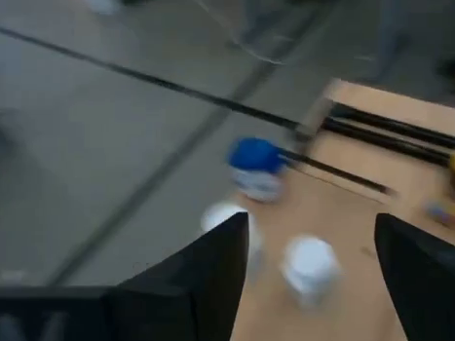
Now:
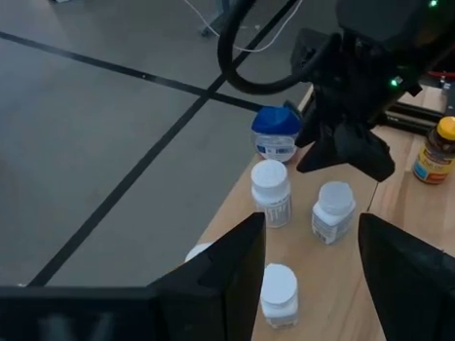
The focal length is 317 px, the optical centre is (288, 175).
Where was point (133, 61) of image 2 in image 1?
[163, 71]
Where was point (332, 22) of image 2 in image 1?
[363, 35]
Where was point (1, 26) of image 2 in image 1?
[48, 36]
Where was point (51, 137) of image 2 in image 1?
[78, 142]
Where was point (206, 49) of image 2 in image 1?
[234, 60]
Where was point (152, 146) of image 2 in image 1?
[171, 155]
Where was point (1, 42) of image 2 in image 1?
[46, 51]
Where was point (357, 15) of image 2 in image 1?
moved
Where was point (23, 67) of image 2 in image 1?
[62, 74]
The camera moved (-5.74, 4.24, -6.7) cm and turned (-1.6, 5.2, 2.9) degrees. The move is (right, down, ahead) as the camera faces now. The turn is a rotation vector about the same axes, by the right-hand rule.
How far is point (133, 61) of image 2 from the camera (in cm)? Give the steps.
In image 1: (163, 71)
Lens distortion: small
With the camera's turn undone = (163, 71) rotated by (1.6, -5.2, -2.9) degrees = (121, 64)
Disparity in x = 121 − 133 = -12 px
Pixels from centre = 121 − 288 = -167 px
Depth = (focal length × move right − pixels from centre × move ahead) ÷ disparity = (317 × (-5.74) − (-167) × (-6.7)) ÷ (-12) = (-1819.58 − 1118.9) ÷ (-12) = -2938.48 ÷ (-12) = 244.9 cm
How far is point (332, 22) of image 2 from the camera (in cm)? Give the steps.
In image 1: (363, 35)
Lens distortion: small
With the camera's turn undone = (363, 35) rotated by (1.6, -5.2, -2.9) degrees = (327, 24)
Disparity in x = 327 − 332 = -5 px, too small to triangulate
Depth ≈ 271.0 cm
